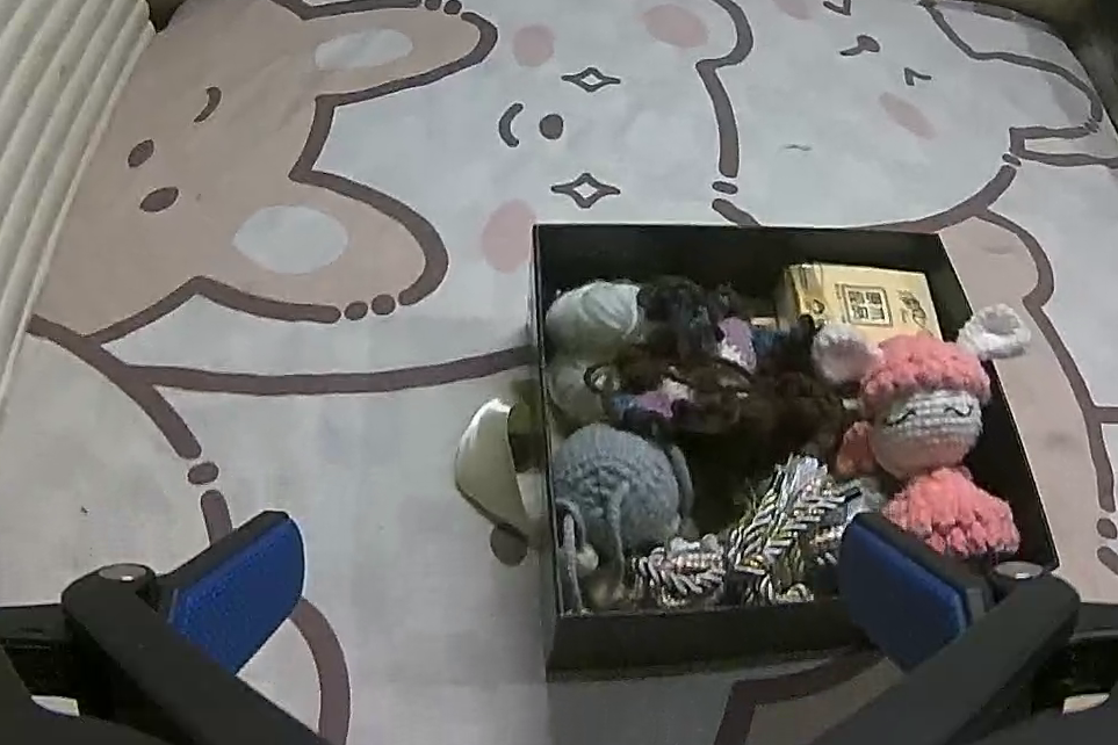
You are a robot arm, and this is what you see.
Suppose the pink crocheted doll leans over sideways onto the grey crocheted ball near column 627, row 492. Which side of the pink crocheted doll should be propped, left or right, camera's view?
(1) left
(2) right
(1)
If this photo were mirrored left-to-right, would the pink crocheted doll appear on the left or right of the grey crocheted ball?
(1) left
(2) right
(1)
